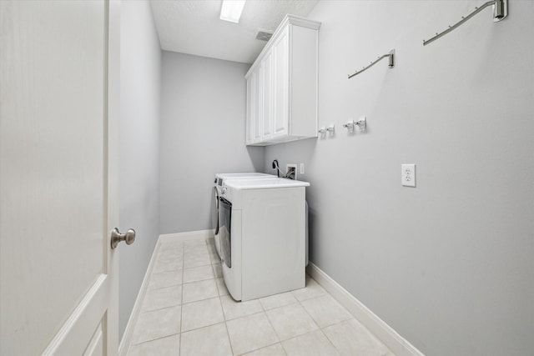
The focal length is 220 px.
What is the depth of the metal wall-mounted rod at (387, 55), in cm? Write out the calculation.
Opposite edges: (347, 78), (395, 52)
Real span ≈ 33.0 cm
Apparent span = √((395 - 347)² + (78 - 52)²) = 55 px
Distance = focal length · real span / apparent span = 220 · 33.0 / 55 = 132.0 cm
